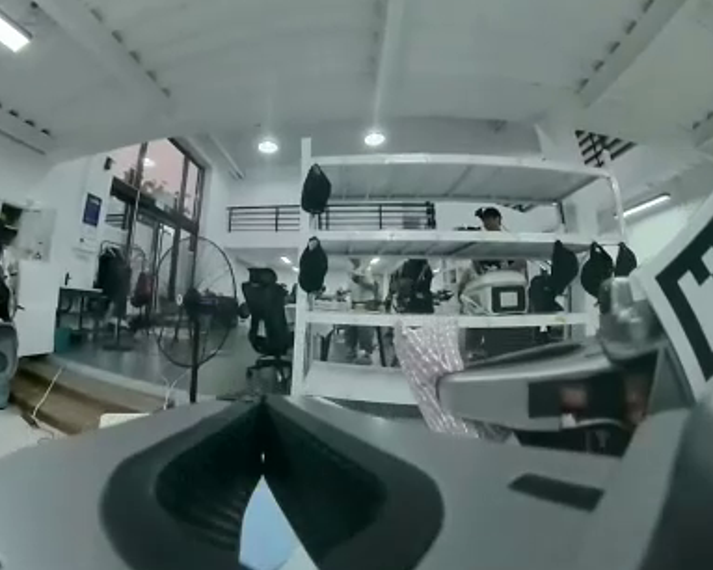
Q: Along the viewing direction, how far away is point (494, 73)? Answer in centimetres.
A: The camera is 191.8 cm from point (494, 73).
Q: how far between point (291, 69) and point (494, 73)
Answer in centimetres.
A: It comes to 161.0 cm.
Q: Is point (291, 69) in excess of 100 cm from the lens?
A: yes
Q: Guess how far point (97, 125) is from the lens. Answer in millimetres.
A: The camera is 1787 mm from point (97, 125).
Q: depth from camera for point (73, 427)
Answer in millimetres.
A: 1098 mm.
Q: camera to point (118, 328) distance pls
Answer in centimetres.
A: 300.8 cm or so.
